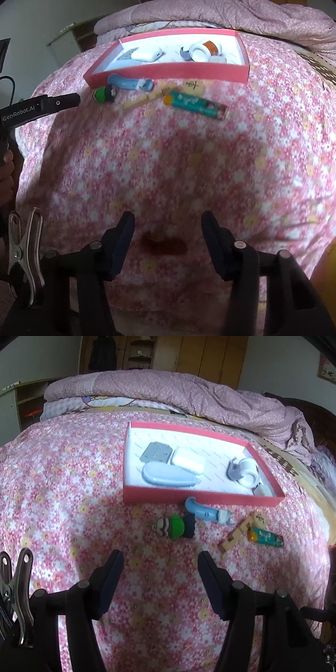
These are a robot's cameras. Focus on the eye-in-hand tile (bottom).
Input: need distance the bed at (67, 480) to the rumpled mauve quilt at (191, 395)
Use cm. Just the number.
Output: 73.8
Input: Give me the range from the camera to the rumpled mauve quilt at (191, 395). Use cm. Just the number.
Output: 65.6
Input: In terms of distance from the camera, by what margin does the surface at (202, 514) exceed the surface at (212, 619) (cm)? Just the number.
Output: 6.5
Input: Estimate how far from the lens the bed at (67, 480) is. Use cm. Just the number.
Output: 19.5
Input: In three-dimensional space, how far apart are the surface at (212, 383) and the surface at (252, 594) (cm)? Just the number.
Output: 95.4
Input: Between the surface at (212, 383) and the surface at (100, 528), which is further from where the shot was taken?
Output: surface at (212, 383)
